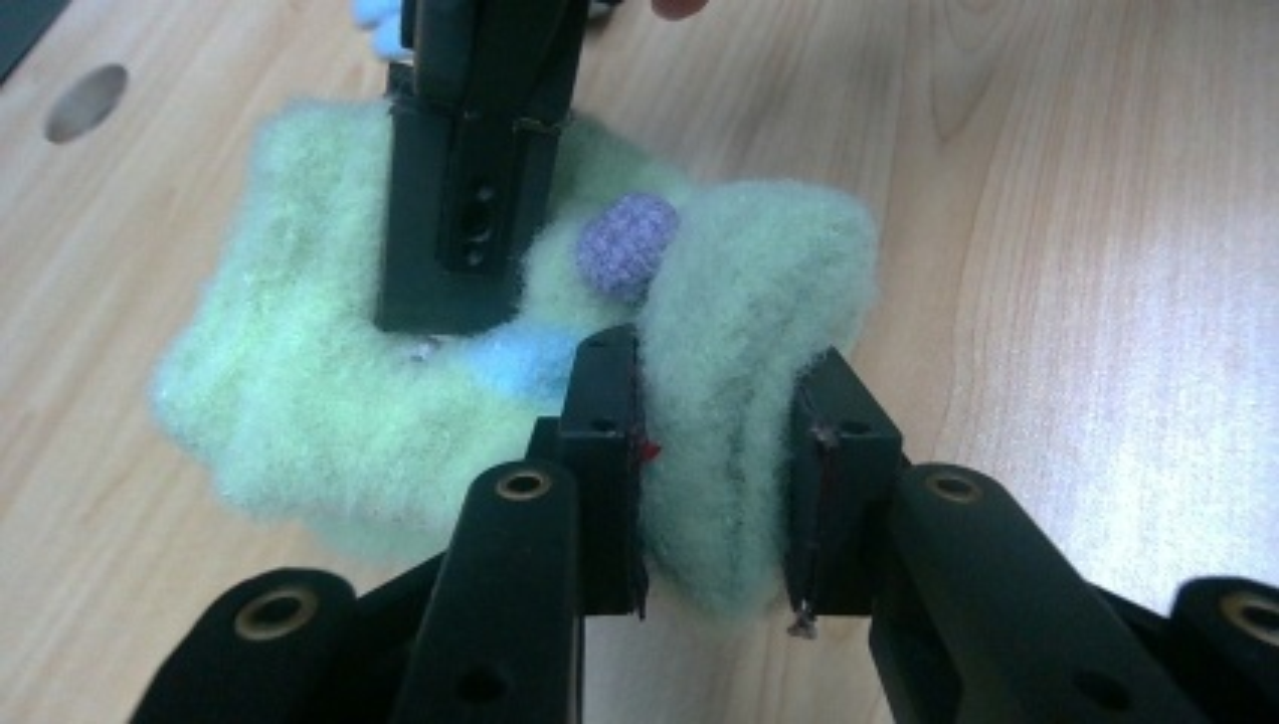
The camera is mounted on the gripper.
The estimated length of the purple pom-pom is 16 millimetres.
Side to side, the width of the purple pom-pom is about 12 millimetres.
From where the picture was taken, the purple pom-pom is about 95 millimetres away.
